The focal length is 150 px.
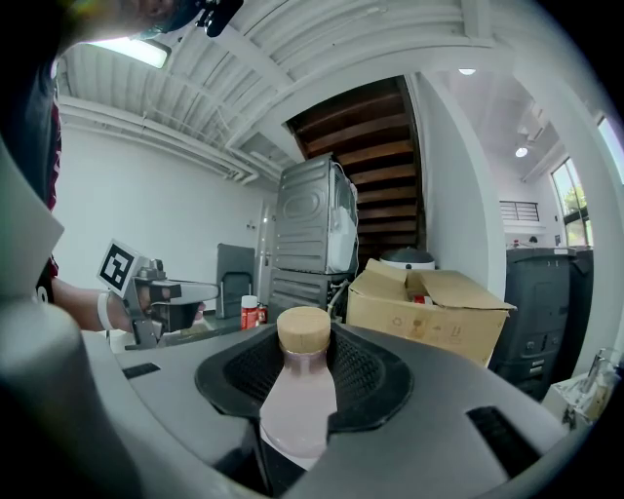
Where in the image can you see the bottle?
(298,396)

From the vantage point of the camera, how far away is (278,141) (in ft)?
4.988

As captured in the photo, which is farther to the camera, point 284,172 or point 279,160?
point 279,160

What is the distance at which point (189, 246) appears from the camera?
169.2 centimetres

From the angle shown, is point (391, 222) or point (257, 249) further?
point (257, 249)

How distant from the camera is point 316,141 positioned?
1.526 m

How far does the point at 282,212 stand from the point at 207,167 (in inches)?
70.95

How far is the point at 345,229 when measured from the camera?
39.78 inches

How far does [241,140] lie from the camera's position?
1.463 metres

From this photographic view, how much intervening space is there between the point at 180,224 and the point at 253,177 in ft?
4.201

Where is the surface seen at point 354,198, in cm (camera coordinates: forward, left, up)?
(125.0, -38.0, 45.6)

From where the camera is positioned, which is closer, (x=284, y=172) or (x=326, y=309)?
(x=326, y=309)

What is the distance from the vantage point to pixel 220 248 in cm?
188.7

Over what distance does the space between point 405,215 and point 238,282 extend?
258.5 centimetres

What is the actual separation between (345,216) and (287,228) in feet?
1.405

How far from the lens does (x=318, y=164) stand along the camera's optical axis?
96.8cm

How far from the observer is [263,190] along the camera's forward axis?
266.6 centimetres

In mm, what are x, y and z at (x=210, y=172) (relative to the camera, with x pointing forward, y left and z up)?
(1889, 1596, 1198)
